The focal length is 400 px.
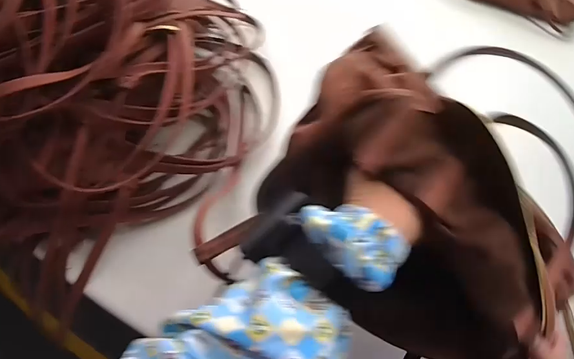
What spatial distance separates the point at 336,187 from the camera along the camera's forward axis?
0.33 meters

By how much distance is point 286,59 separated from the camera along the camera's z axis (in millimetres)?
642

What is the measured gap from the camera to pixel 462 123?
30.8cm

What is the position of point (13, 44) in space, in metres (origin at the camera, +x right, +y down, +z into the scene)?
(-0.331, -0.161, 0.378)

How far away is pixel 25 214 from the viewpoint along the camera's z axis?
0.46 meters

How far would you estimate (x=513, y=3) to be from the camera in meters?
0.71

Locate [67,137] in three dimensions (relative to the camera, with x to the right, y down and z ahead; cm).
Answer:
(-28.9, -5.3, 46.5)

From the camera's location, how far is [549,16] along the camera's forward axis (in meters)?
0.72

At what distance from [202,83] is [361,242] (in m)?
0.42

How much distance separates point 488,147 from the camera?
0.981 feet

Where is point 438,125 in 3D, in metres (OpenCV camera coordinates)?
(0.127, -0.043, 0.310)

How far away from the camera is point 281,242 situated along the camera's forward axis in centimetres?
30.0

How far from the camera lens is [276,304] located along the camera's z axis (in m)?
0.26
